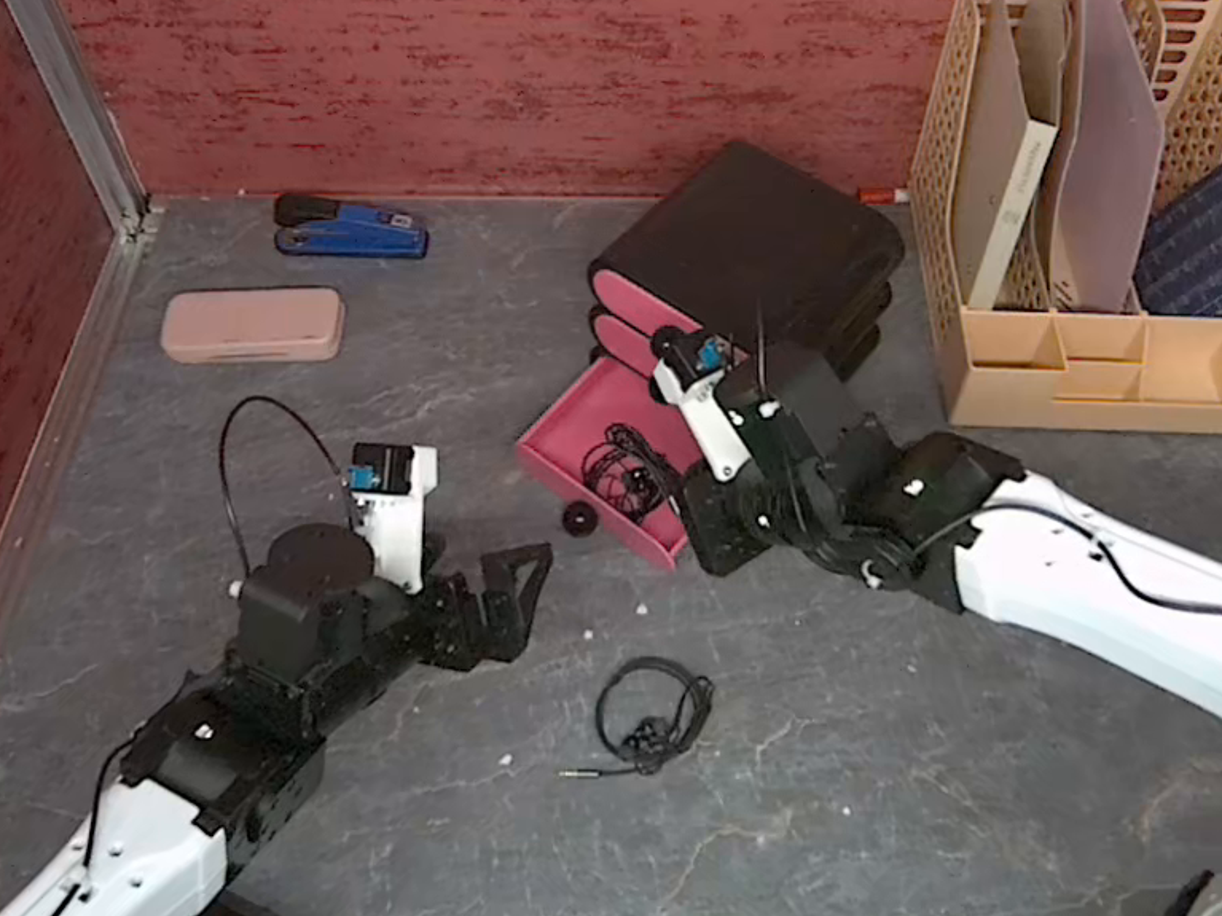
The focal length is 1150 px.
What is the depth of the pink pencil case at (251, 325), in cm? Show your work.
Endpoints: (161, 325), (341, 325)
Physical size ≈ 17.3 cm
Apparent size = 341 - 161 = 180 px
Distance = focal length × physical size / apparent size = 1150 × 17.3 / 180 = 110.5 cm
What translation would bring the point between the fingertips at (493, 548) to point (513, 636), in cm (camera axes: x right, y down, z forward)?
2.4, 3.6, -9.2
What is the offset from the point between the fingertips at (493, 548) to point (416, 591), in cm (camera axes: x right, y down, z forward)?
-3.6, 0.7, -9.7
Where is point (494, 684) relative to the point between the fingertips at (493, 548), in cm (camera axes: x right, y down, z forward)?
-0.9, 12.4, 8.7
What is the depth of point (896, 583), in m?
0.588
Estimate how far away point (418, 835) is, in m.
0.834
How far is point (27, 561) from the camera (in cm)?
99.1
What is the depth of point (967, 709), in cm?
89.6
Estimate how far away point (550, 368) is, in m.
1.104
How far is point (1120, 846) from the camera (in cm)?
83.1
